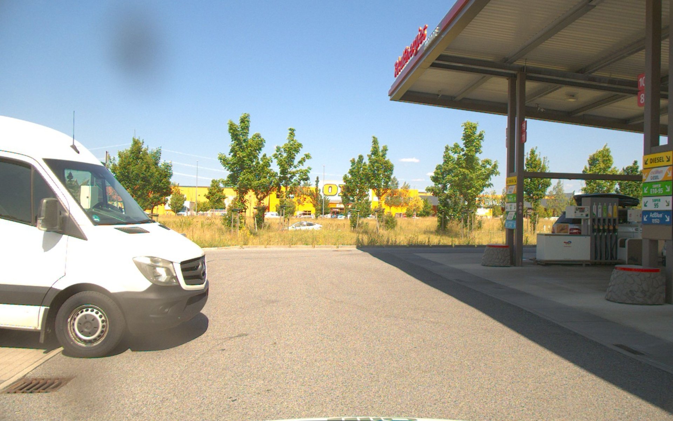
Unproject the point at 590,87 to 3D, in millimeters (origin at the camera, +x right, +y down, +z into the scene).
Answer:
(7884, -3607, 17955)

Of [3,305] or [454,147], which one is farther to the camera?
[454,147]

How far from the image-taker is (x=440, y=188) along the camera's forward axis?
3944 centimetres

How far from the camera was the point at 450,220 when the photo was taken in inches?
1669

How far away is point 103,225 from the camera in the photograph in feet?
20.3

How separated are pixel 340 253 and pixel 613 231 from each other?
32.3 feet

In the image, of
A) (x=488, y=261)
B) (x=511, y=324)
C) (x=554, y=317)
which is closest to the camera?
(x=511, y=324)

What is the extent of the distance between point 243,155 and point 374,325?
903 inches

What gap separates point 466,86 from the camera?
21.0 m

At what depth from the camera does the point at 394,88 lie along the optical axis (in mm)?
21570

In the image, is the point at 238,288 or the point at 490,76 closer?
the point at 238,288

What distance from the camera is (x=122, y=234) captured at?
6.21 meters

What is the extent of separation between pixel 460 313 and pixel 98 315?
5.20m

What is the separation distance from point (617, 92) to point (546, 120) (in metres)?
5.00

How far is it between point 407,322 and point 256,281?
17.7 feet

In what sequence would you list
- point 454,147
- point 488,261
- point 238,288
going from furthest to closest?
point 454,147 → point 488,261 → point 238,288

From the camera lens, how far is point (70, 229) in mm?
6132

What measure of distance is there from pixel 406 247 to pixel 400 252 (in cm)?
371

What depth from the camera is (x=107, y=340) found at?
6.14 metres

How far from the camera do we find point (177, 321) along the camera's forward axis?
635cm

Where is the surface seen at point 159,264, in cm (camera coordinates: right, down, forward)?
(-204, 60, 630)

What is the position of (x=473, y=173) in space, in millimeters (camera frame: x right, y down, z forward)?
(7376, -1784, 31679)

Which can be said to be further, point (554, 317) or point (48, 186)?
point (554, 317)
